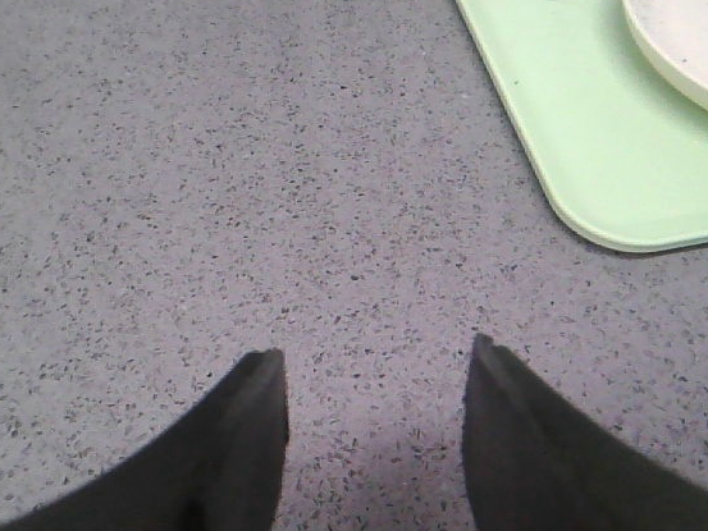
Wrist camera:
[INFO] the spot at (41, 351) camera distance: 25 centimetres
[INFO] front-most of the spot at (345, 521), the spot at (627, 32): the spot at (345, 521)
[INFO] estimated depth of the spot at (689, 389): 24 centimetres
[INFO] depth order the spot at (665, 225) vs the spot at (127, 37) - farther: the spot at (127, 37)
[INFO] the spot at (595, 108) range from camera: 31 centimetres
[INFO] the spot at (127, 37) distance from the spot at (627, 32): 28 centimetres
